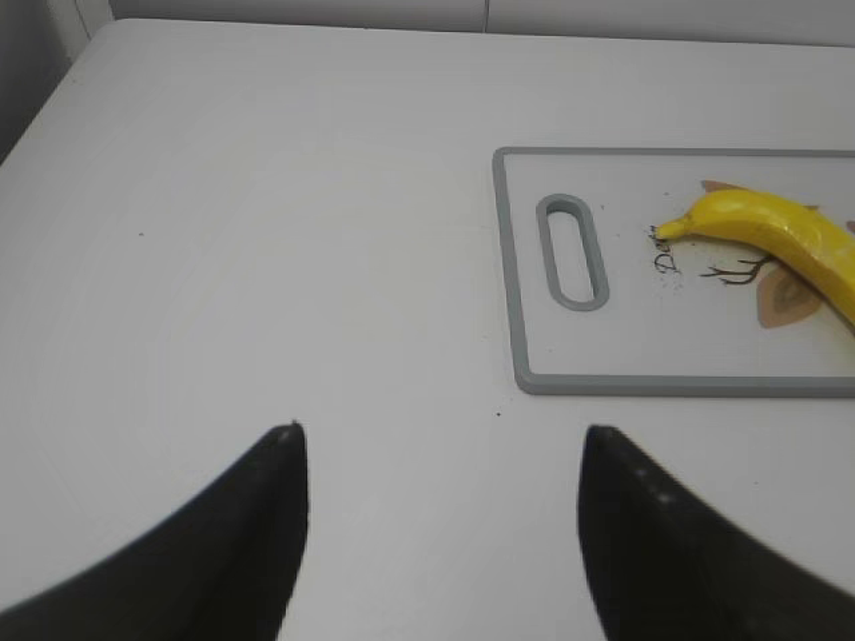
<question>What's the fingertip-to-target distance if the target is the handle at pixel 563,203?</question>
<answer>39.6 cm</answer>
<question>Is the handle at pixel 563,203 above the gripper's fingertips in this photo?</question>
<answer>yes</answer>
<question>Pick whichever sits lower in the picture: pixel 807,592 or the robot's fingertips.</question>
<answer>pixel 807,592</answer>
